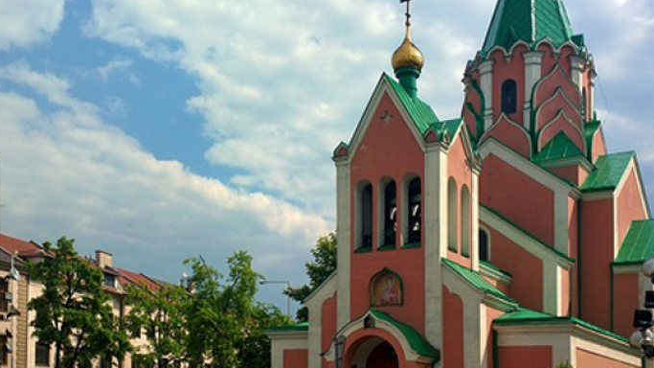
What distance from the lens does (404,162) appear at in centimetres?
3246

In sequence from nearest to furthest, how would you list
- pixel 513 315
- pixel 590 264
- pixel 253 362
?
pixel 513 315 < pixel 590 264 < pixel 253 362

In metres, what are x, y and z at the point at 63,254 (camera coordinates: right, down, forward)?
(-12.43, 3.33, 46.73)

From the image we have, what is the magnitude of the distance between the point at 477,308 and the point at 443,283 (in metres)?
1.39

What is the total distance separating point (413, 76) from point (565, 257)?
879 cm

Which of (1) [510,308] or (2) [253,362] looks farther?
(2) [253,362]

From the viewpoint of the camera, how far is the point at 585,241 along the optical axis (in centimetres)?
3808

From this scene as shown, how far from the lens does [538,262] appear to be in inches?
1382

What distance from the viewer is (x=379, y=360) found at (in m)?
32.8

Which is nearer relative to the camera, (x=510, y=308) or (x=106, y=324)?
(x=510, y=308)

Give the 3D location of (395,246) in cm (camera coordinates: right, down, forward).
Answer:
(225, 204, 3209)

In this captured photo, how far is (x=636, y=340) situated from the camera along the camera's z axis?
2206 centimetres

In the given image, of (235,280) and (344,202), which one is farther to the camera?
(235,280)

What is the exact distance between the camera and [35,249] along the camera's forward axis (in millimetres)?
58835

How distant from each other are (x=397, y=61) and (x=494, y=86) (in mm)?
8621

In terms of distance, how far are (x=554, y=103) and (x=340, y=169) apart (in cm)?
1164

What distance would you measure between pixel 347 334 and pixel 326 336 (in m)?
2.53

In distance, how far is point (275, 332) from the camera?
3539 centimetres

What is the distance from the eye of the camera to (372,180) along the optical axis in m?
33.0

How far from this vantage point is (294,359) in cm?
3492

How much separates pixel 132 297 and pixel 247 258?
8.42 meters

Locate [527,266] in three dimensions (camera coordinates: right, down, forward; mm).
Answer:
(7216, 2986, 35423)

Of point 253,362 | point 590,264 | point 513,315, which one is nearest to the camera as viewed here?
point 513,315
